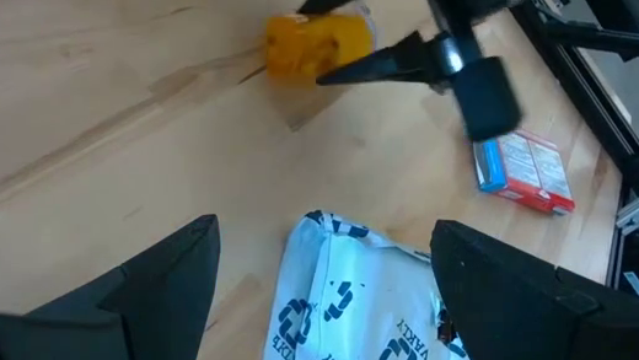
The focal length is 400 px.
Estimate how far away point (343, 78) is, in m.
0.250
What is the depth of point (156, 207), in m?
0.205
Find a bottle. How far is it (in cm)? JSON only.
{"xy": [311, 43], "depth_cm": 24.3}
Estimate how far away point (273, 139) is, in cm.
26.0
